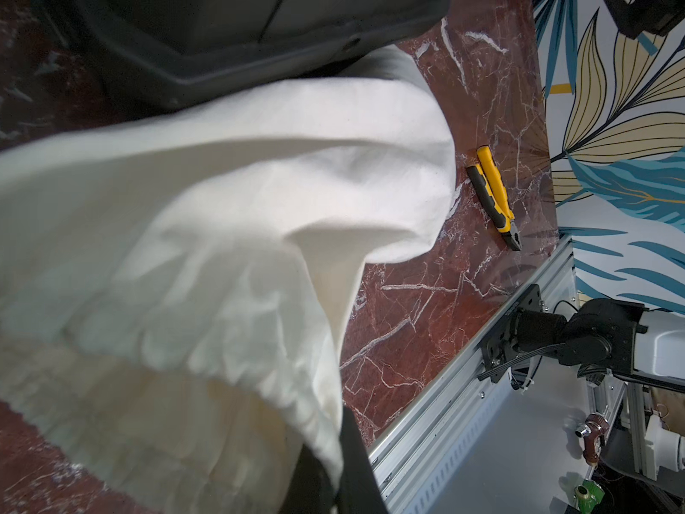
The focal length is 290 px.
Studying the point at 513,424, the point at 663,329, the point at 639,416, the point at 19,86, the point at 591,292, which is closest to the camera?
the point at 19,86

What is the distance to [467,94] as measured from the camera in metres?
0.413

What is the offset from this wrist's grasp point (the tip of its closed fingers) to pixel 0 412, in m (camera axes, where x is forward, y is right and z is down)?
(0.049, -0.177, 0.027)

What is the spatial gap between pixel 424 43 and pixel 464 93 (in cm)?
9.5

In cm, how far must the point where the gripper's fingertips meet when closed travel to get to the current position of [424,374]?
29.9

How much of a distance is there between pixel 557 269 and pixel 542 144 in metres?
0.243

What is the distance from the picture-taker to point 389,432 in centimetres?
32.4

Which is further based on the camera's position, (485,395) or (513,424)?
(513,424)

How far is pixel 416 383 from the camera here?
13.92 inches

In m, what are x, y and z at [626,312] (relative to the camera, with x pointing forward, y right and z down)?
(0.382, 0.362, 0.066)

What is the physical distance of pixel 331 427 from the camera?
0.077 m

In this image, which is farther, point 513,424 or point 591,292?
point 591,292

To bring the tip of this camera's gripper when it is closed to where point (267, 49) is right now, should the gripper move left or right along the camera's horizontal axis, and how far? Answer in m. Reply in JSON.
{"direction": "left", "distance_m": 0.025}

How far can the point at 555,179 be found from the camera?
2.158 feet

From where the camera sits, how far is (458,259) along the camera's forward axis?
40.5cm

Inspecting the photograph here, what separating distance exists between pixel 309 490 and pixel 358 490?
11mm

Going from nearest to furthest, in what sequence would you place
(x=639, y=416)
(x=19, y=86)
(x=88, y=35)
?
(x=88, y=35)
(x=19, y=86)
(x=639, y=416)

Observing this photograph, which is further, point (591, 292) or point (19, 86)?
point (591, 292)

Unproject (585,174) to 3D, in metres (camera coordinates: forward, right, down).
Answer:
(0.615, 0.502, -0.160)

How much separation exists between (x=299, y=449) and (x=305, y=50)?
135 millimetres

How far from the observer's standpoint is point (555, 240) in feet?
2.032

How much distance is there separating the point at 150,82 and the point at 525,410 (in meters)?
0.660

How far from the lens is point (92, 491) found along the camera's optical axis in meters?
0.168

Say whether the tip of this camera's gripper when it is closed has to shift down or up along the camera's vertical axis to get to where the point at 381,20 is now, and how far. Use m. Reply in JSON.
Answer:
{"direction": "up", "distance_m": 0.152}

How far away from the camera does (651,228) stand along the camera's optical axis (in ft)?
1.874

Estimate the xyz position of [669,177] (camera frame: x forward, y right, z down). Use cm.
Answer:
(53.1, 57.7, -13.2)

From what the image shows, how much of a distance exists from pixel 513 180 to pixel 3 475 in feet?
2.088
